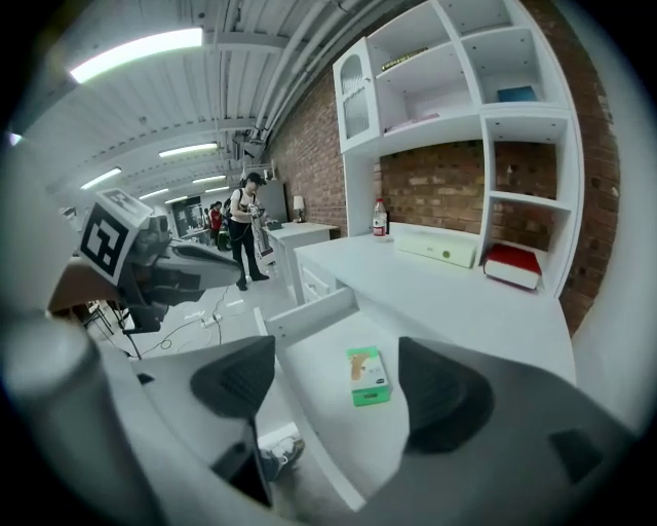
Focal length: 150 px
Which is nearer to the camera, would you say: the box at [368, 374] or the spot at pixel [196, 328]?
box at [368, 374]
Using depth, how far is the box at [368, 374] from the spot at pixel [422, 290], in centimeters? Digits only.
23.7
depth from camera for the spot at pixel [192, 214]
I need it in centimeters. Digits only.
390.0
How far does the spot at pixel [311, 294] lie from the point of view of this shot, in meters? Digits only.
0.761
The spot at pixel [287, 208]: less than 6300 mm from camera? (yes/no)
yes
